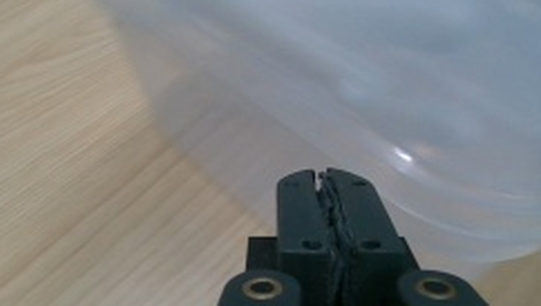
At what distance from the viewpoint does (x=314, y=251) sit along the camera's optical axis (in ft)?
0.263

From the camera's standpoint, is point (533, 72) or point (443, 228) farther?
point (533, 72)

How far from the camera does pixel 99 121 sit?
25.5 centimetres

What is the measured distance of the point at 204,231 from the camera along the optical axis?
8.70 inches

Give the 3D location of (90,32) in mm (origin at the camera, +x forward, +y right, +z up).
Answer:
(291, -106, 71)

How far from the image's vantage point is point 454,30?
0.937ft

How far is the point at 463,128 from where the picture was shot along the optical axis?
250mm

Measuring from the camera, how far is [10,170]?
0.787 feet

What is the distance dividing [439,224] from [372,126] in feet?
0.200

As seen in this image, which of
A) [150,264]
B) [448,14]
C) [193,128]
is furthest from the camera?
[448,14]

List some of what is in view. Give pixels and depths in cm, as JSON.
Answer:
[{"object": "box wall", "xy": [423, 83], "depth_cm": 26.6}]

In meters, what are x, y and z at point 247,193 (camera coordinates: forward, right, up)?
(0.232, -0.011, -0.019)

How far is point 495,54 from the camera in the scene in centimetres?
27.6

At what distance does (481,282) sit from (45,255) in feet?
0.635

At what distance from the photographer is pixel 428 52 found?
27.8 centimetres

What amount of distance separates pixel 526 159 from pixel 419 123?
55 mm

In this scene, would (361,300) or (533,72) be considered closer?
(361,300)

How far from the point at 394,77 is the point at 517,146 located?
7.2 cm
